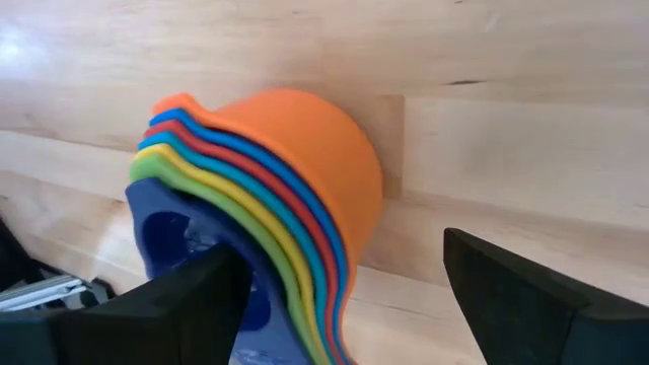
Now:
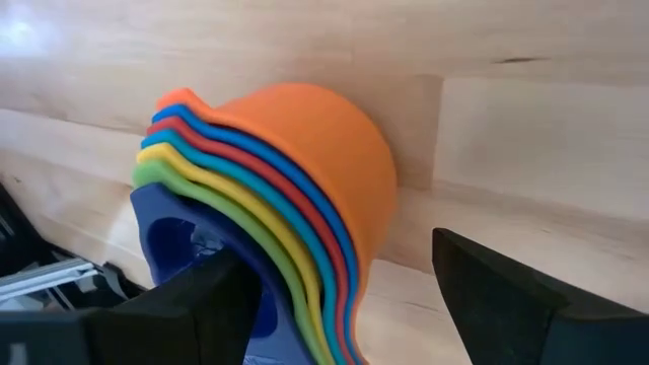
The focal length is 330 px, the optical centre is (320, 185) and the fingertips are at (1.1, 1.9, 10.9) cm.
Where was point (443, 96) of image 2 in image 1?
[406, 114]
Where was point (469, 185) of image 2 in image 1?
[436, 193]
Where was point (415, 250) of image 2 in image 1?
[393, 256]
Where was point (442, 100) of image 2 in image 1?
[405, 117]
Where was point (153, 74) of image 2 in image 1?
[144, 94]
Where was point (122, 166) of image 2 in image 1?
[112, 182]
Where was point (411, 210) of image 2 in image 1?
[386, 217]
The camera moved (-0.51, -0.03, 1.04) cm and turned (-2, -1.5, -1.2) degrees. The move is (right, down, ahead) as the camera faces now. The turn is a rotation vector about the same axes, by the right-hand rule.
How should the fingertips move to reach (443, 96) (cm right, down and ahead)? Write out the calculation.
Match in image 1: (406, 114)
Lens distortion: small
With the camera's turn undone = (406, 114) rotated by (2, 1.5, 1.2) degrees = (418, 103)
Shift in x = 418 − 443 = -25 px
Pixels from centre = 418 − 320 = 98 px
Depth = (focal length × move right − pixels from centre × move ahead) ÷ shift = (330 × (-0.51) − 98 × 1.04) ÷ (-25) = (-168.3 − 101.92) ÷ (-25) = -270.22 ÷ (-25) = 10.8 cm
Right of the camera = (x − centre x) × depth ÷ focal length = (443 − 320) × 10.8 ÷ 330 = 4.0 cm
Down from the camera = (y − centre y) × depth ÷ focal length = (96 − 185) × 10.8 ÷ 330 = -2.9 cm
Offset = (right, down, depth) − fingertips = (4.0, -2.9, 10.8) − (1.1, 1.9, 10.9) = (2.9, -4.8, -0.1) cm
Would the fingertips close on that exact spot? no
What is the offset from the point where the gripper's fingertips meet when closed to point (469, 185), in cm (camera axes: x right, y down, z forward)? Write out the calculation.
Match in image 1: (436, 193)
Lens distortion: small
With the camera's turn undone = (436, 193) rotated by (2, 1.5, 1.2) degrees = (446, 184)
Shift in x = 446 − 469 = -23 px
Pixels from centre = 446 − 320 = 126 px
Depth = (focal length × move right − pixels from centre × move ahead) ÷ shift = (330 × (-0.51) − 126 × 1.04) ÷ (-23) = (-168.3 − 131.04) ÷ (-23) = -299.34 ÷ (-23) = 13.0 cm
Right of the camera = (x − centre x) × depth ÷ focal length = (469 − 320) × 13.0 ÷ 330 = 5.9 cm
Down from the camera = (y − centre y) × depth ÷ focal length = (185 − 185) × 13.0 ÷ 330 = 0.0 cm
Offset = (right, down, depth) − fingertips = (5.9, 0.0, 13.0) − (1.1, 1.9, 10.9) = (4.8, -1.9, 2.1) cm
Would the fingertips close on that exact spot? no
